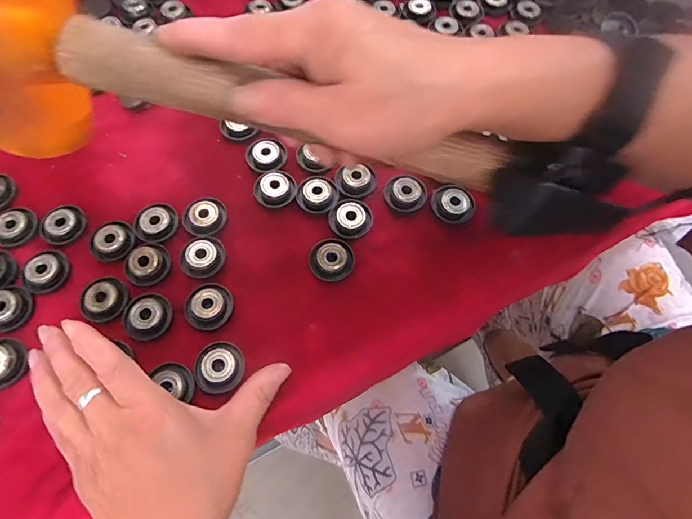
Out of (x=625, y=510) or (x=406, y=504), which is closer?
(x=625, y=510)

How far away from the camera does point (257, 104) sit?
18.7cm

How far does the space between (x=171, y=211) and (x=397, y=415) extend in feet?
0.904

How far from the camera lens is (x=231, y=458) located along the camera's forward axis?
0.760 ft

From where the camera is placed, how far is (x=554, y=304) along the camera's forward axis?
509 mm

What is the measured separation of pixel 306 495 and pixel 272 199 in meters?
0.827

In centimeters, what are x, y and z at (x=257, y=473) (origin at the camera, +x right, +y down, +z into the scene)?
(-19.7, 47.3, 90.9)

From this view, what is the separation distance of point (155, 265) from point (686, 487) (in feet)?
1.054

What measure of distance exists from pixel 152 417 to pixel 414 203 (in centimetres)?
22.7

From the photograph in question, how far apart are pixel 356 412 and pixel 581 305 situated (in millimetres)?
285

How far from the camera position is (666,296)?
1.451ft

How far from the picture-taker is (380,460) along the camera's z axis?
0.387 meters

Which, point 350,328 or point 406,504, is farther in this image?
point 406,504

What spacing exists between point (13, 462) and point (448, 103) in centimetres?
31.7

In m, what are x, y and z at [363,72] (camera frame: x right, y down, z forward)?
(0.007, -0.072, 0.160)

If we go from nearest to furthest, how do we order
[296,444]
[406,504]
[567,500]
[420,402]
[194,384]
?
[567,500], [194,384], [406,504], [420,402], [296,444]

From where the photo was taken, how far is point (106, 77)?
18.4 cm

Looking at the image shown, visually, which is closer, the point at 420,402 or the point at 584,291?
the point at 420,402

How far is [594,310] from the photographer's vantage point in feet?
1.533

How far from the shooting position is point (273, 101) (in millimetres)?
183

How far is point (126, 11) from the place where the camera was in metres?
0.392

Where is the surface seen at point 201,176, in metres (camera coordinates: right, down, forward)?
(-0.118, -0.068, 0.334)

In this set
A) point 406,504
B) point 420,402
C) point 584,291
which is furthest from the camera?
point 584,291
